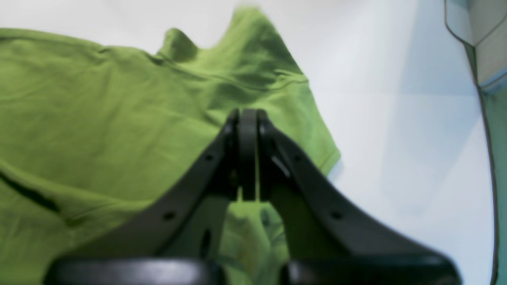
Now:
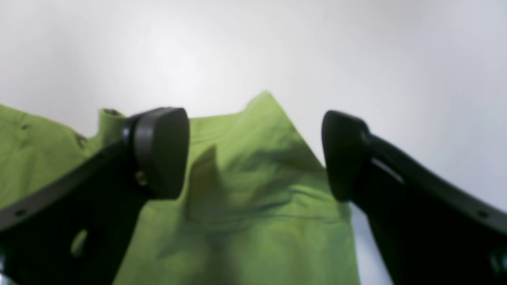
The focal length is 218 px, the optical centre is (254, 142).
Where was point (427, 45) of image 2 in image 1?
[326, 20]
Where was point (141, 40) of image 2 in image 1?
[172, 12]
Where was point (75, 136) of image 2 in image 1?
[137, 57]
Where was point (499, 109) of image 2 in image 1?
[367, 46]
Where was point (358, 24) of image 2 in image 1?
[290, 10]
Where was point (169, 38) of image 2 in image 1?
[189, 12]
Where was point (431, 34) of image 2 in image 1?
[327, 15]
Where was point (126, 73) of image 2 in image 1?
[165, 27]
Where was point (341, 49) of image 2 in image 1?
[284, 20]
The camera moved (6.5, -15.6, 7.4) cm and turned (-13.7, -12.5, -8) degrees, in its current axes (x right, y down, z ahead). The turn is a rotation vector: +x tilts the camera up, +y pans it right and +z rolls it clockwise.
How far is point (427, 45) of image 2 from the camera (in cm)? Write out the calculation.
Same point in image 1: (326, 20)
Lens distortion: small
Corrected for the turn = (326, 20) rotated by (13.7, 12.5, 8) degrees = (433, -64)
Parallax in y = -64 - 45 = -109 px
Pixels from centre = -64 - 142 = -206 px
Depth = (focal length × move down - pixels from centre × move ahead) / parallax = (218 × (-15.6) - (-206) × 7.4) / (-109) = (-3400.8 - (-1524.4)) / (-109) = -1876.4 / (-109) = 17.2 cm
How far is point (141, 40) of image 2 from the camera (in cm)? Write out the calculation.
Same point in image 1: (172, 12)
Lens distortion: small
Corrected for the turn = (172, 12) rotated by (13.7, 12.5, 8) degrees = (237, -71)
Parallax in y = -71 - 40 = -111 px
Pixels from centre = -71 - 142 = -213 px
Depth = (focal length × move down - pixels from centre × move ahead) / parallax = (218 × (-15.6) - (-213) × 7.4) / (-111) = (-3400.8 - (-1576.2)) / (-111) = -1824.6 / (-111) = 16.4 cm
